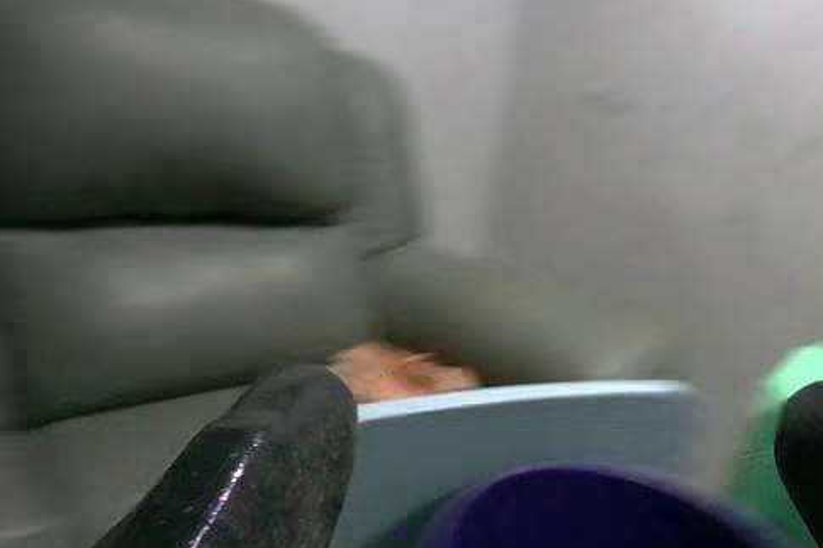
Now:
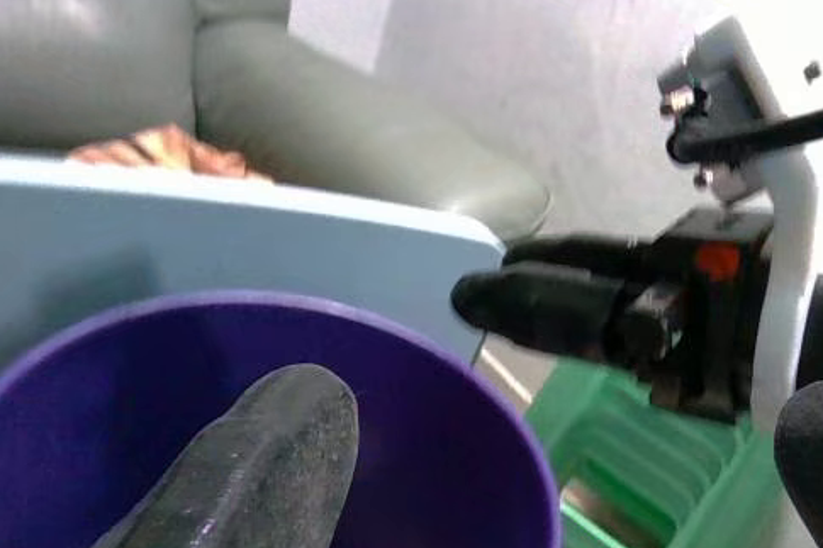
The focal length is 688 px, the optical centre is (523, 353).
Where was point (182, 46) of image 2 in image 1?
[358, 278]
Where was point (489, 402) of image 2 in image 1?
[719, 519]
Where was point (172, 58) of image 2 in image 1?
[353, 289]
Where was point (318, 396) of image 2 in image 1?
on the gripper
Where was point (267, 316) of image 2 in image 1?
[542, 483]
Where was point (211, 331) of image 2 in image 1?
[510, 502]
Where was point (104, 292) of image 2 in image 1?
[433, 487]
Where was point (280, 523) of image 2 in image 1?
on the gripper
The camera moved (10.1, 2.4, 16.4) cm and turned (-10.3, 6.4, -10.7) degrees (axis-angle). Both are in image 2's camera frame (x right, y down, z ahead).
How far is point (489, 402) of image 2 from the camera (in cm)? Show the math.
In image 1: (719, 519)
Lens distortion: small
Corrected for the turn = (719, 519) rotated by (10.3, -6.4, 10.7) degrees = (613, 415)
Shift in x = 613 - 489 = 124 px
Pixels from centre = 613 - 523 = 90 px
Depth = (focal length * move right - pixels from centre * move ahead) / shift = (688 * 10.1 - 90 * 16.4) / 124 = (6948.8 - 1476) / 124 = 5472.8 / 124 = 44.1 cm
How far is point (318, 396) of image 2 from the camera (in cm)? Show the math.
In image 1: it moves with the camera, so can't triangulate
Estimated depth: about 8.8 cm
